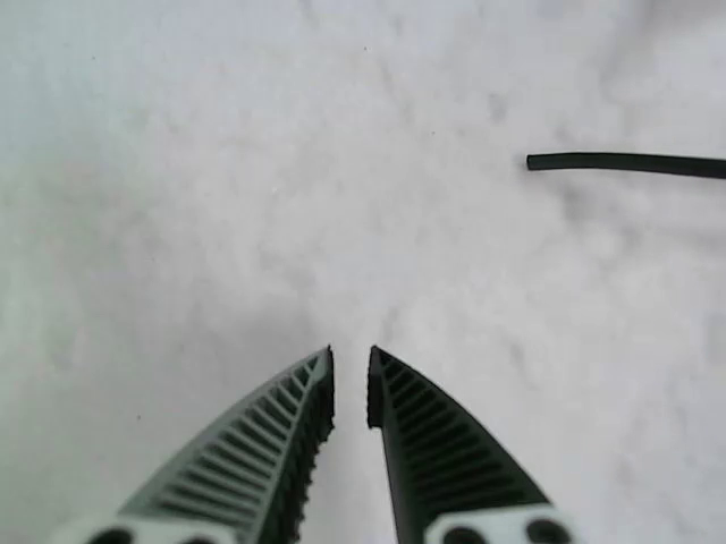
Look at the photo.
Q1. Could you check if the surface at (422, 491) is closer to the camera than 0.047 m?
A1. No.

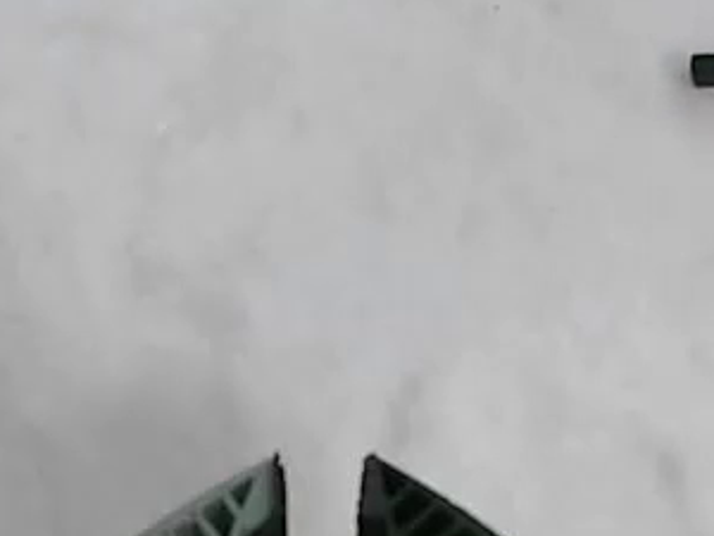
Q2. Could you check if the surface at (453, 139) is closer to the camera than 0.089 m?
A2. No.

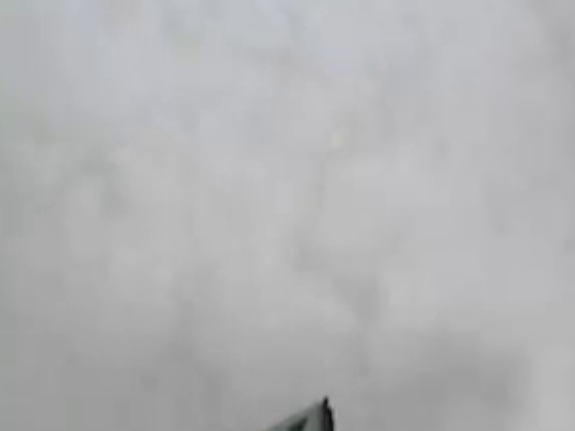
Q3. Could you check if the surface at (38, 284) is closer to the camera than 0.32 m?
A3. Yes.

